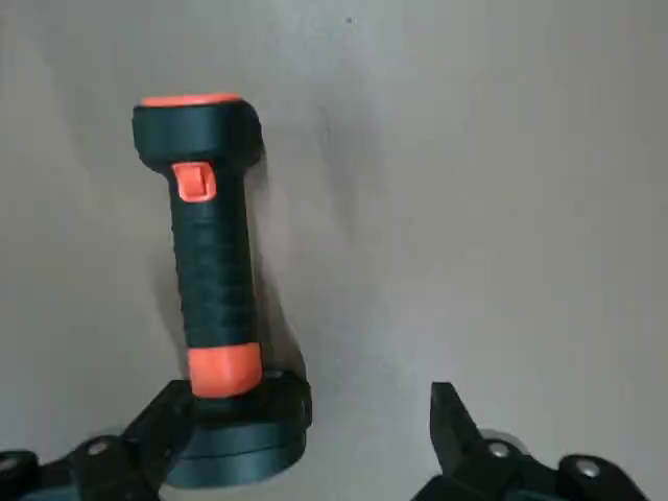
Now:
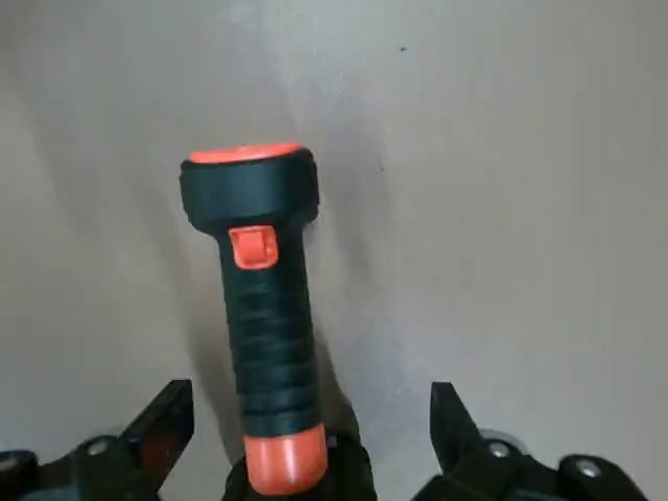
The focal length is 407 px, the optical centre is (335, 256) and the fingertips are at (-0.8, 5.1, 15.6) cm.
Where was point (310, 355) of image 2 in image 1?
[245, 281]
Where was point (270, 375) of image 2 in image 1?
[208, 294]
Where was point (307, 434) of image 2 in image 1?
[240, 348]
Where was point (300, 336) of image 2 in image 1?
[236, 263]
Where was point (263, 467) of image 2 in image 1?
[201, 373]
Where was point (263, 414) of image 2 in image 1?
[201, 328]
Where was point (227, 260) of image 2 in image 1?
[174, 194]
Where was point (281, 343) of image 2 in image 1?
[218, 267]
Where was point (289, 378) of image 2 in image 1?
[225, 298]
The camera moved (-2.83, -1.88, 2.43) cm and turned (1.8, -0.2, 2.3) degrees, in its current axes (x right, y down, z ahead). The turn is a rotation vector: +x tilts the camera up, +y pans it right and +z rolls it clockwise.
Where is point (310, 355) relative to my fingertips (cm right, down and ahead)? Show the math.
In image 1: (245, 281)
Lens distortion: small
Corrected for the turn = (245, 281) rotated by (-1.8, 0.2, -2.3) degrees = (248, 297)
Shift in x = 248 - 310 = -62 px
Pixels from centre = 248 - 335 = -87 px
Depth = (focal length * move right - pixels from centre * move ahead) / shift = (407 * (-2.83) - (-87) * 2.43) / (-62) = (-1151.81 - (-211.41)) / (-62) = -940.4 / (-62) = 15.2 cm
Right of the camera = (x - centre x) * depth / focal length = (310 - 335) * 15.2 / 407 = -0.9 cm
Down from the camera = (y - centre y) * depth / focal length = (355 - 256) * 15.2 / 407 = 3.7 cm
From the fingertips = (right, down, depth) - fingertips = (-0.9, 3.7, 15.2) - (-0.8, 5.1, 15.6) = (-0.1, -1.4, -0.4) cm
Between the fingers? maybe
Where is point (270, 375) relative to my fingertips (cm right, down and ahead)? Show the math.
In image 1: (208, 294)
Lens distortion: small
Corrected for the turn = (208, 294) rotated by (-1.8, 0.2, -2.3) degrees = (211, 312)
Shift in y = 312 - 375 = -63 px
Pixels from centre = 312 - 256 = 56 px
Depth = (focal length * move down - pixels from centre * move ahead) / shift = (407 * (-1.88) - 56 * 2.43) / (-63) = (-765.16 - 136.08) / (-63) = -901.24 / (-63) = 14.3 cm
Right of the camera = (x - centre x) * depth / focal length = (270 - 335) * 14.3 / 407 = -2.3 cm
Down from the camera = (y - centre y) * depth / focal length = (375 - 256) * 14.3 / 407 = 4.2 cm
From the fingertips = (right, down, depth) - fingertips = (-2.3, 4.2, 14.3) - (-0.8, 5.1, 15.6) = (-1.5, -0.9, -1.3) cm
Between the fingers? maybe
